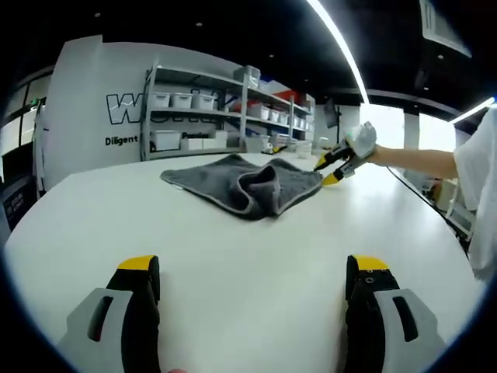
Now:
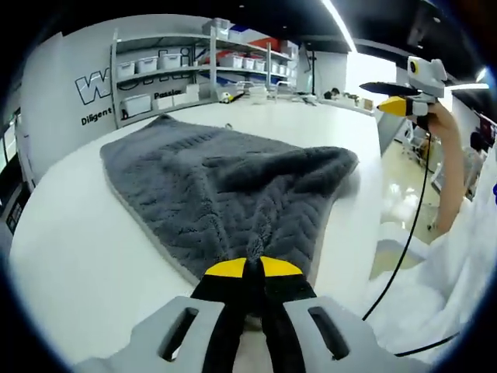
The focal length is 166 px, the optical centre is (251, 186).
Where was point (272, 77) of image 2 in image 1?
[293, 131]
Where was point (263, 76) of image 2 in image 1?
[285, 130]
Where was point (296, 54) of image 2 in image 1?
[314, 108]
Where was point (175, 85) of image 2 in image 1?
[203, 128]
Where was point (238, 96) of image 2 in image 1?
[281, 149]
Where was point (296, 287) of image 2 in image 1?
on the gripper
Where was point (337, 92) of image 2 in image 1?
hidden
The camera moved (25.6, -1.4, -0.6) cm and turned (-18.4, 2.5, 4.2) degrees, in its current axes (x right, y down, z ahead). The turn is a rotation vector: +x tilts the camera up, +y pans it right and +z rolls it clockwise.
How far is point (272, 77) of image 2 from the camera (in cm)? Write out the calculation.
In image 1: (293, 131)
Lens distortion: too large to triangulate
Estimated depth ≈ 383.7 cm
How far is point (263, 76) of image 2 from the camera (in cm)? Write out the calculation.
In image 1: (285, 130)
Lens distortion: too large to triangulate
Estimated depth ≈ 371.5 cm
